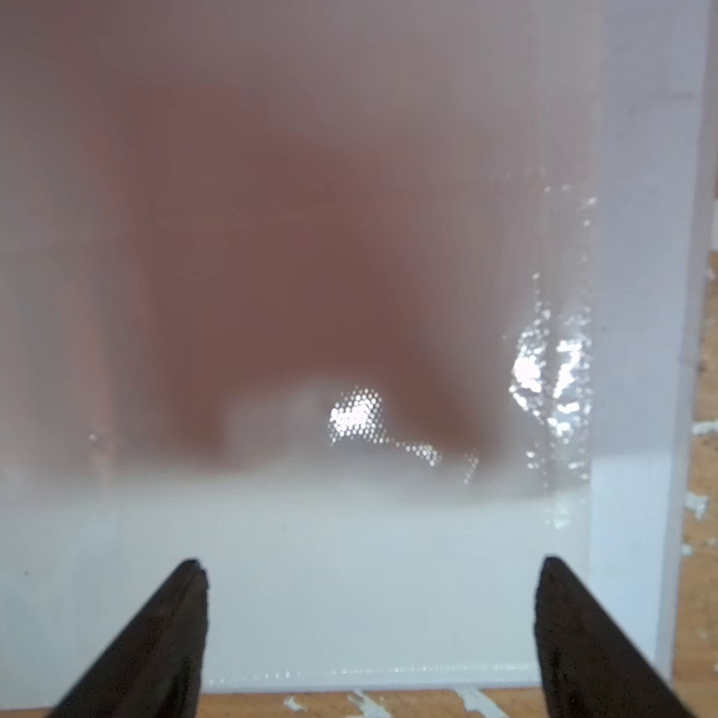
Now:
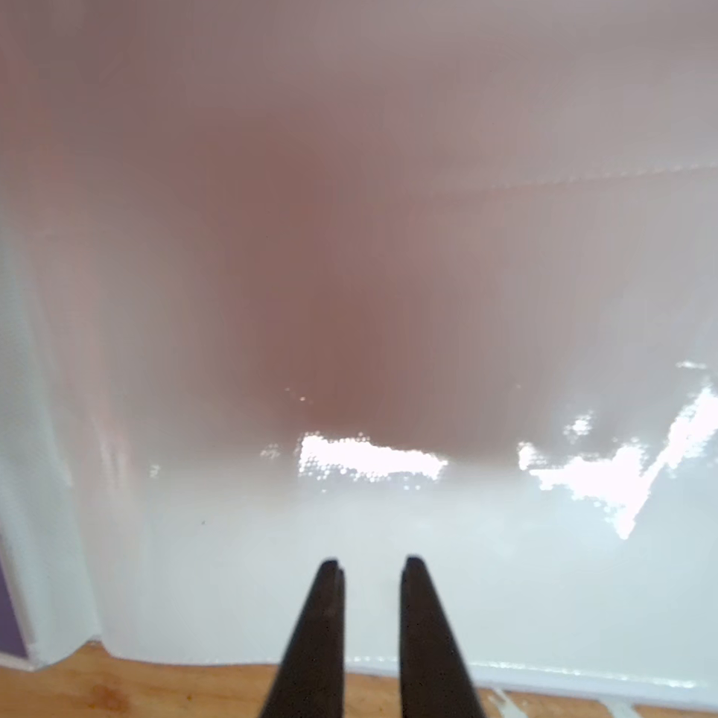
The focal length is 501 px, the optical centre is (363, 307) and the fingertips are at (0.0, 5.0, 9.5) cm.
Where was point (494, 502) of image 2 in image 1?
[326, 515]
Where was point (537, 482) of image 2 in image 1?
[364, 493]
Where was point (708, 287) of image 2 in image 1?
[505, 301]
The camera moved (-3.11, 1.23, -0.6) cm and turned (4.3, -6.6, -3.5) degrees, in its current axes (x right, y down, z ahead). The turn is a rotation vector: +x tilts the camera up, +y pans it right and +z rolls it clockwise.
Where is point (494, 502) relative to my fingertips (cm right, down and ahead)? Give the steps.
Same point in image 1: (326, 515)
Lens distortion: small
Without the rotation = (326, 515) rotated by (-4.3, 6.6, 3.5) degrees = (369, 559)
Disparity in x = 369 - 494 = -125 px
Pixels from centre = 369 - 363 = 6 px
Depth = (focal length × move right - pixels from centre × move ahead) / disparity = (501 × (-3.11) - 6 × (-0.6)) / (-125) = (-1558.11 - (-3.6)) / (-125) = -1554.51 / (-125) = 12.4 cm
Right of the camera ≈ 3.2 cm
Down from the camera ≈ 4.6 cm
Offset = (right, down, depth) - fingertips = (3.2, 4.6, 12.4) - (0.0, 5.0, 9.5) = (3.2, -0.4, 2.9) cm
Between the fingers? no
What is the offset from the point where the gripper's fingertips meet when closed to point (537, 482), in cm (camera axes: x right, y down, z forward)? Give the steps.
Same point in image 1: (364, 493)
Lens distortion: small
Without the rotation = (364, 493) rotated by (-4.3, 6.6, 3.5) degrees = (410, 540)
Disparity in x = 410 - 537 = -127 px
Pixels from centre = 410 - 363 = 47 px
Depth = (focal length × move right - pixels from centre × move ahead) / disparity = (501 × (-3.11) - 47 × (-0.6)) / (-127) = (-1558.11 - (-28.2)) / (-127) = -1529.91 / (-127) = 12.0 cm
Right of the camera ≈ 4.2 cm
Down from the camera ≈ 3.9 cm
Offset = (right, down, depth) - fingertips = (4.2, 3.9, 12.0) - (0.0, 5.0, 9.5) = (4.2, -1.1, 2.5) cm
Between the fingers? no
